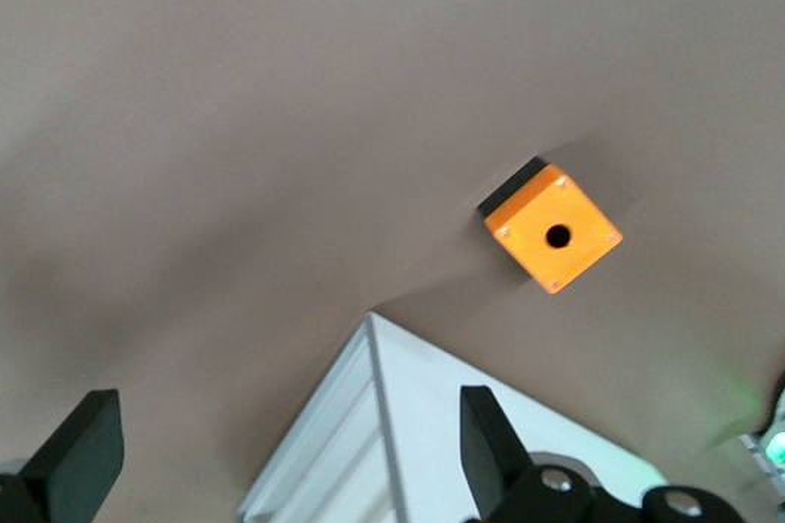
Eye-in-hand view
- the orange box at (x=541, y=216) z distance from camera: 45.5 cm.
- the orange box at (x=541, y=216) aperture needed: 9.5 cm.
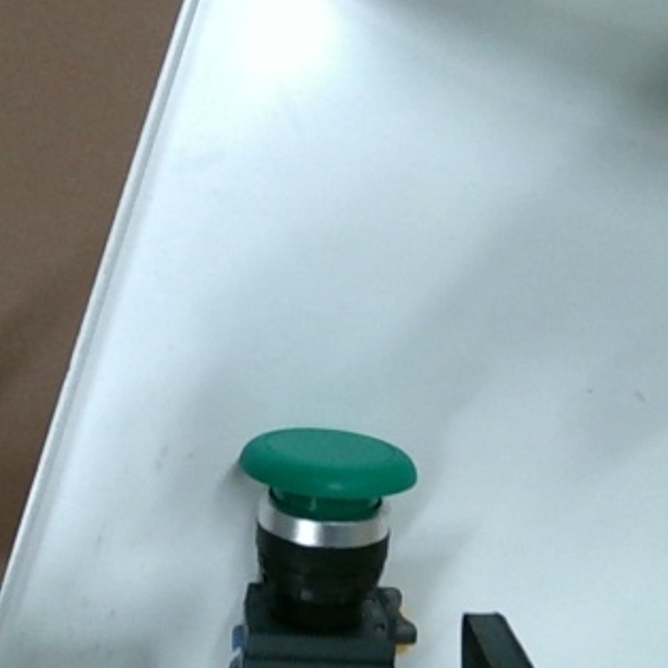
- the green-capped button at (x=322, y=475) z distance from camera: 18.1 cm.
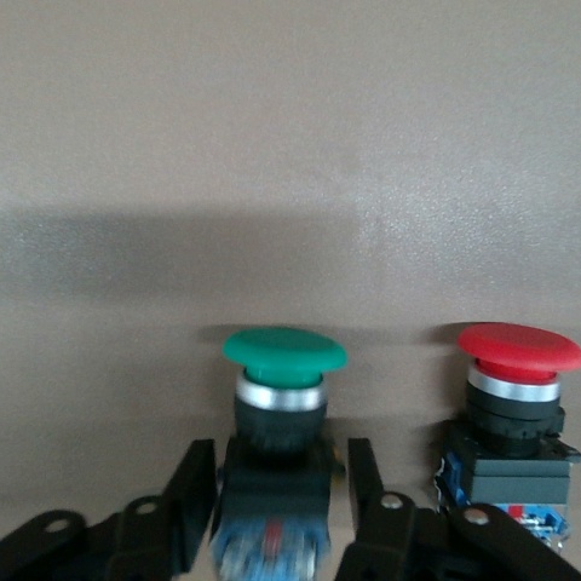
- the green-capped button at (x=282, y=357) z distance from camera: 13.9 cm.
